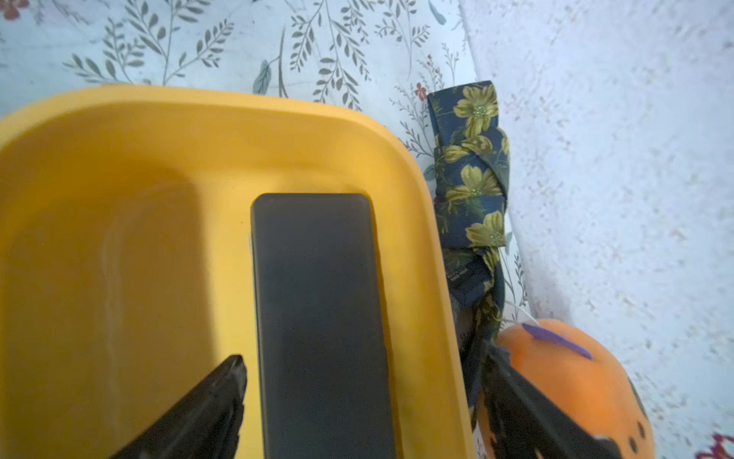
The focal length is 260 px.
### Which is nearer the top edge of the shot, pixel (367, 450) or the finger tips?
the finger tips

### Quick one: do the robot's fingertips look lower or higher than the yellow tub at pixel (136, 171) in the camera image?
lower

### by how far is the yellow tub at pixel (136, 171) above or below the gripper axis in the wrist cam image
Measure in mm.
up: 56 mm

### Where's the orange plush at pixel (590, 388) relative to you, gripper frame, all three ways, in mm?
right: 132 mm, down: 59 mm, forward: 33 mm

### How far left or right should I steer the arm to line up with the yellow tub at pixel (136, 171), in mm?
left: 103 mm

